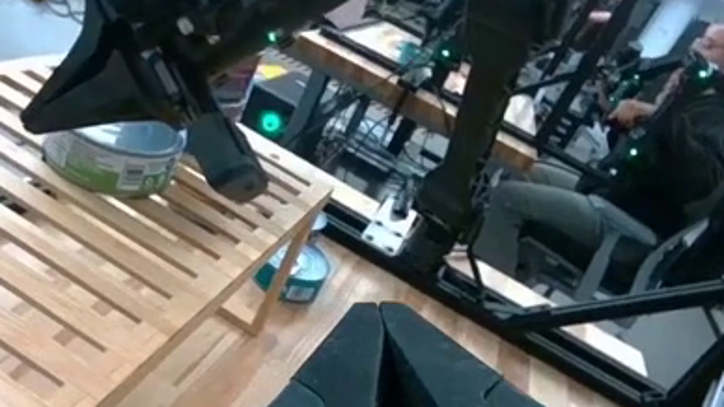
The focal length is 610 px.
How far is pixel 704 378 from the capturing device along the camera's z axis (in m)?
0.73

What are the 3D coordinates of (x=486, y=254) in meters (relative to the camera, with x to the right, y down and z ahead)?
(0.461, 0.194, 2.293)

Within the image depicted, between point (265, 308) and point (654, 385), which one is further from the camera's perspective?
point (654, 385)

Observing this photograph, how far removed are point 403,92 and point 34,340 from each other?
1730mm

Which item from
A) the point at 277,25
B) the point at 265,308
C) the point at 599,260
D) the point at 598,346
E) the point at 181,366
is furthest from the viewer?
the point at 599,260

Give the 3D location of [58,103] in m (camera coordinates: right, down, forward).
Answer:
(-0.159, -0.052, 0.309)

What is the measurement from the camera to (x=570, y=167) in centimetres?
214.5

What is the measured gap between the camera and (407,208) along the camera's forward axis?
934 mm

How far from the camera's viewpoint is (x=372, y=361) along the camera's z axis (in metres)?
0.08

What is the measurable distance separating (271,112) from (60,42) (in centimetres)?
148.2

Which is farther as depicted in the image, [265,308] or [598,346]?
[598,346]

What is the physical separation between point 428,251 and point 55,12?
3538mm

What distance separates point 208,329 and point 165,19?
34.3 centimetres

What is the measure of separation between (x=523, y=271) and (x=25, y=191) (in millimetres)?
2118

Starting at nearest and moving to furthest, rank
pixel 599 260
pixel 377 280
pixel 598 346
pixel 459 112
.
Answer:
pixel 459 112
pixel 377 280
pixel 598 346
pixel 599 260

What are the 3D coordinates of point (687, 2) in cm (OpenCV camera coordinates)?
(256.4, -158.1, 495.7)

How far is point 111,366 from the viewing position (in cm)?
25.4

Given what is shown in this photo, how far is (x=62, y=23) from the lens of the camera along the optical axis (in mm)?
3426

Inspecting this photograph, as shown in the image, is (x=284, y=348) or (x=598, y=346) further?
(x=598, y=346)

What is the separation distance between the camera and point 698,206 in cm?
218.4

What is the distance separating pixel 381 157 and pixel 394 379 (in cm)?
290.1

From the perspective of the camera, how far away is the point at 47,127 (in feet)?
1.04

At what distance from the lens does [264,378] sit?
0.53 metres
